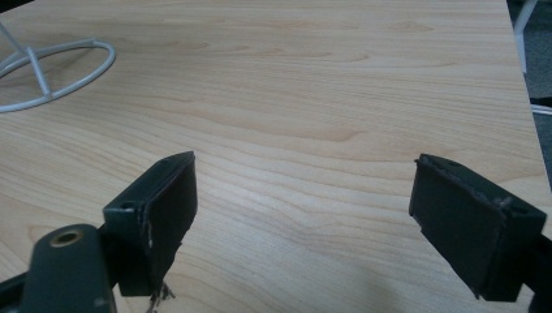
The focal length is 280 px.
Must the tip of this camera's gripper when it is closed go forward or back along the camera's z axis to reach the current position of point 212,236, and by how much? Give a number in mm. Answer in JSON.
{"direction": "forward", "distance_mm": 27}

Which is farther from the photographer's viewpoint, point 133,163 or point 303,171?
point 133,163

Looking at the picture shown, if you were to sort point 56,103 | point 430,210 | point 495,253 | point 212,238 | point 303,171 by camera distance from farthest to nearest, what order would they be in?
point 56,103 > point 303,171 > point 212,238 > point 430,210 > point 495,253

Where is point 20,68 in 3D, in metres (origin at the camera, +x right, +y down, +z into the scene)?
(-0.297, -0.102, 0.328)

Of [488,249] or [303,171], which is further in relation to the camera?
[303,171]

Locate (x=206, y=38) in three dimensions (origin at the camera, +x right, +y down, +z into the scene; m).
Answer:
(-0.078, -0.132, 0.317)

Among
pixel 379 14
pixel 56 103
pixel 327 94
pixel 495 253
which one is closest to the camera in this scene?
pixel 495 253

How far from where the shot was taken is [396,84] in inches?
8.18

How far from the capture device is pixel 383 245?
125mm

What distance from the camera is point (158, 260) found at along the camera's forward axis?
71mm

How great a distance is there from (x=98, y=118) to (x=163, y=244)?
20.1cm

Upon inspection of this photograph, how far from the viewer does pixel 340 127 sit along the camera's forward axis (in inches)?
7.21

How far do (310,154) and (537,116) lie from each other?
1215 mm

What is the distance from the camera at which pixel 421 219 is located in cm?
9.1

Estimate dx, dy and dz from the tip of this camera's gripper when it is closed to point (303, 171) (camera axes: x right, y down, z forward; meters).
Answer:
(0.007, 0.002, 0.048)

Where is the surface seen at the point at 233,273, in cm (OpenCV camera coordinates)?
(-1.8, 5.2, 12.5)

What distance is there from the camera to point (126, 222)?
6.3cm

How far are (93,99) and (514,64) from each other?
1.126 ft

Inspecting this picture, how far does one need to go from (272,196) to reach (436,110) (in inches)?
4.78

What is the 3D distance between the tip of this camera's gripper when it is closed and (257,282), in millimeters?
51

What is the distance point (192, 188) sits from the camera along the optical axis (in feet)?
0.306

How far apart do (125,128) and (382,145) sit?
184mm

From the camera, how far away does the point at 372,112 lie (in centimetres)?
18.8

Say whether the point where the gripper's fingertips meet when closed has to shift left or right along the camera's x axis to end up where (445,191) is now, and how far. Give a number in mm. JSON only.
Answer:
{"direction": "right", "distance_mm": 39}

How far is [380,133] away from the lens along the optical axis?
174mm

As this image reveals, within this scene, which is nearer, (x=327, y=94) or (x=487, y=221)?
(x=487, y=221)

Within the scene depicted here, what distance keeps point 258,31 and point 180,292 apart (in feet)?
0.891
